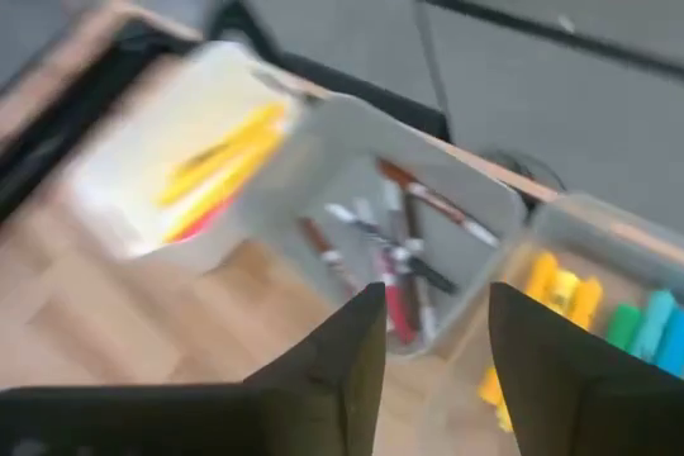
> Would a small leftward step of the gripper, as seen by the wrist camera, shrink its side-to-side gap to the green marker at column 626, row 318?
no
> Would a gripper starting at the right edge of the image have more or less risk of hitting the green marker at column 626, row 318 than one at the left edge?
more
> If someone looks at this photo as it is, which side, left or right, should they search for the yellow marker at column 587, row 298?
right
